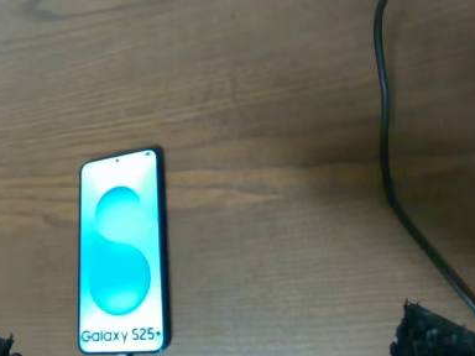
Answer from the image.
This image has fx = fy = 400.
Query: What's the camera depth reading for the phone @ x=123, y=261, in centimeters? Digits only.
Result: 31.2
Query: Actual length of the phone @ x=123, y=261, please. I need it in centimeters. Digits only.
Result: 15.7
